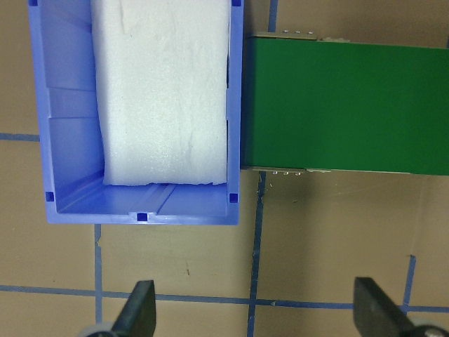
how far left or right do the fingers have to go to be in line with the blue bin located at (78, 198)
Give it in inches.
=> 7.3 in to the left
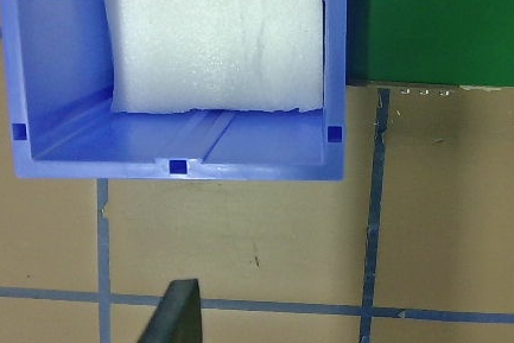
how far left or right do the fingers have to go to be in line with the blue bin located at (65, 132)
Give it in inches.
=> 7.3 in to the left
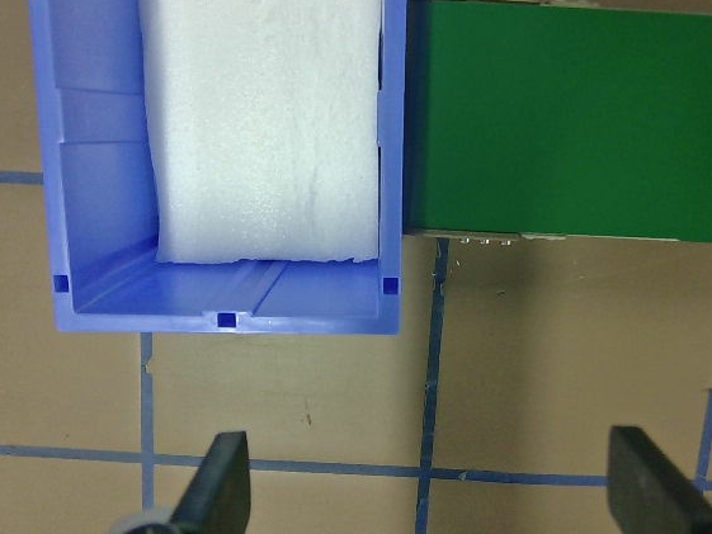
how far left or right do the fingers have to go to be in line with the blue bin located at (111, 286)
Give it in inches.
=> 7.4 in to the left
